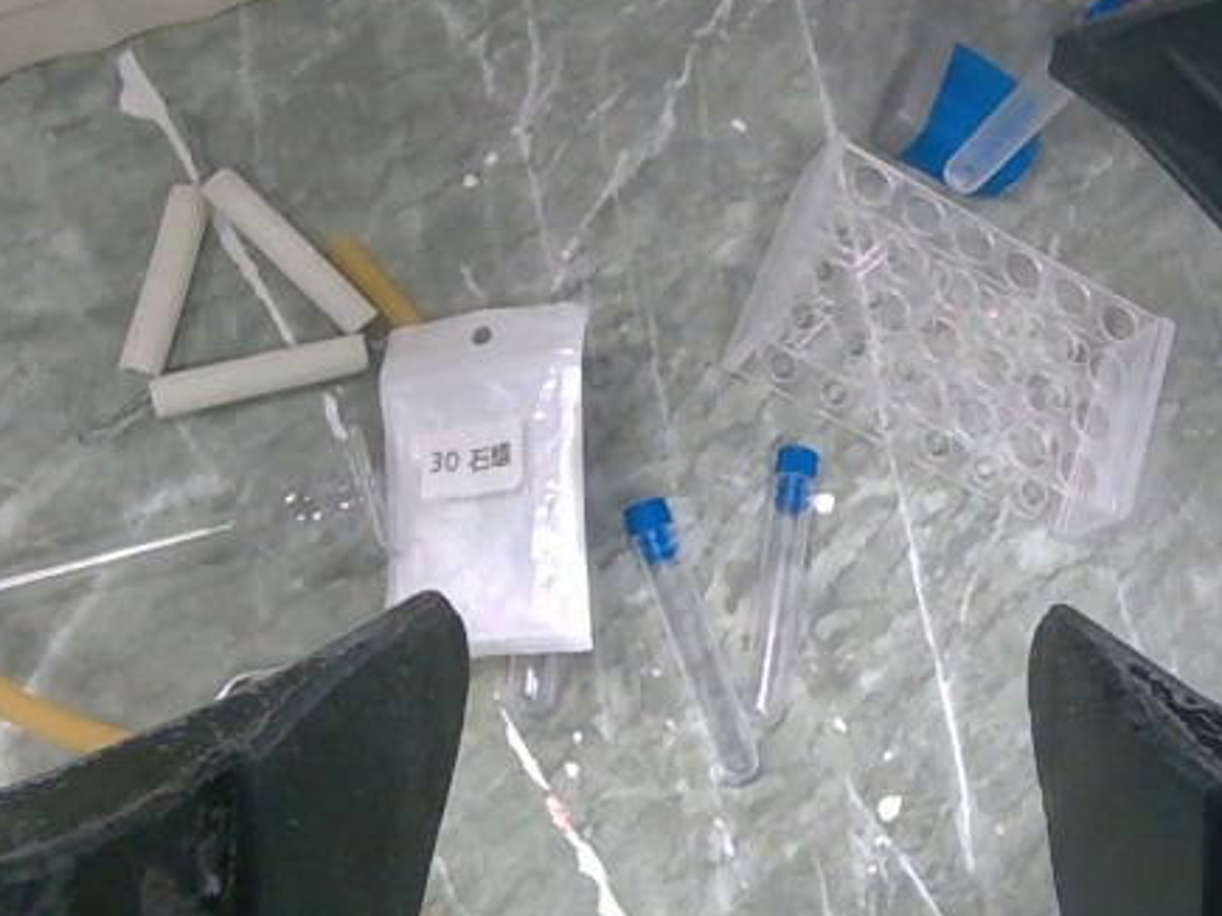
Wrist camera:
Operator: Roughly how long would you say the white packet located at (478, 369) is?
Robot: 0.095 meters
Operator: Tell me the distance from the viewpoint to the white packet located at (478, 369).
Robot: 0.328 meters
